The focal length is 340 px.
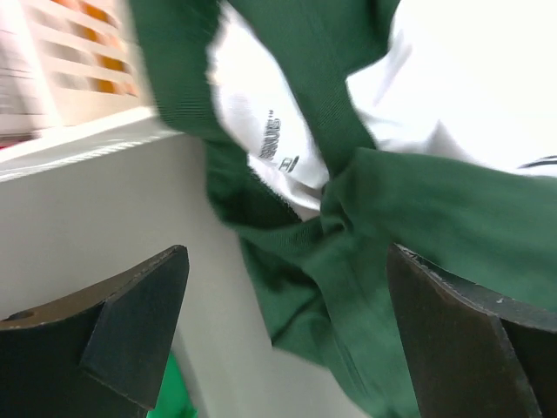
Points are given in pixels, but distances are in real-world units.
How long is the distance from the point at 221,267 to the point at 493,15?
20.6 cm

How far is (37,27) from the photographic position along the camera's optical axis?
0.433 feet

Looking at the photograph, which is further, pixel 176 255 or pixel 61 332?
pixel 176 255

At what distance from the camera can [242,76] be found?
0.108 meters

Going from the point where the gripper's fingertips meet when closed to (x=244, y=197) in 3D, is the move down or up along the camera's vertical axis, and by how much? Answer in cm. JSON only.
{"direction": "up", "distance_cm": 2.7}

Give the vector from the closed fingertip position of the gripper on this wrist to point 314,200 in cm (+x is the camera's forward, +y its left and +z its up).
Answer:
(3.9, -1.7, 2.4)

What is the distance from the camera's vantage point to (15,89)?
0.140 metres

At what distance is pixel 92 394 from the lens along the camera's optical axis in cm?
7.8

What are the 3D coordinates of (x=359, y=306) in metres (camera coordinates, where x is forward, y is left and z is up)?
(0.171, -0.038, -0.049)

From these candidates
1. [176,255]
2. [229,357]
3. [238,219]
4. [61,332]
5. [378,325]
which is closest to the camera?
[61,332]

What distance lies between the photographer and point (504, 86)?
0.170 m

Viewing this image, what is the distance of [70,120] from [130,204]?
9.7 centimetres

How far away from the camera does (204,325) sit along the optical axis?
0.795ft

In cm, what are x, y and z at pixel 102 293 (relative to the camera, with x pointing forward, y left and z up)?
(9.1, 4.9, -2.3)

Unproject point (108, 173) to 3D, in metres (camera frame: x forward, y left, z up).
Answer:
(0.223, 0.115, 0.024)

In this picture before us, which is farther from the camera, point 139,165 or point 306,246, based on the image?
point 139,165

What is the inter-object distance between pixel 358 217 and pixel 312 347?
100 millimetres

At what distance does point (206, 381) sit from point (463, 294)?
0.740ft

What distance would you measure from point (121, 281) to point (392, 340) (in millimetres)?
130

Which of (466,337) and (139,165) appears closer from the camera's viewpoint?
(466,337)

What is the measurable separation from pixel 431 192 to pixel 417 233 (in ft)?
0.064

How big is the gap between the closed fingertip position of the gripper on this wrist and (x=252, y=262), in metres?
0.070

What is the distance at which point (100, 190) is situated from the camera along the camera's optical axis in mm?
227

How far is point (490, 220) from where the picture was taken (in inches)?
5.77

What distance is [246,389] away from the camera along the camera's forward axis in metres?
0.251

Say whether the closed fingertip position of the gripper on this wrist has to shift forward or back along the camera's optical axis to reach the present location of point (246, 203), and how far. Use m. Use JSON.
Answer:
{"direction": "forward", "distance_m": 0.057}

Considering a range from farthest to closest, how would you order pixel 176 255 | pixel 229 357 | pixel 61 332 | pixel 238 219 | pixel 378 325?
pixel 229 357 → pixel 238 219 → pixel 378 325 → pixel 176 255 → pixel 61 332
